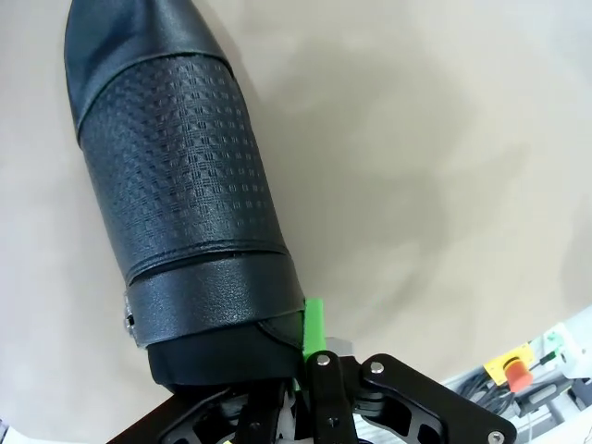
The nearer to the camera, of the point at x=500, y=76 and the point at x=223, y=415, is the point at x=223, y=415.
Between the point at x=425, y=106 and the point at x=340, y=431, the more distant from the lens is the point at x=425, y=106.
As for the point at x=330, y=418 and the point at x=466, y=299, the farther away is the point at x=466, y=299.
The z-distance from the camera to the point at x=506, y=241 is 20.0 cm.
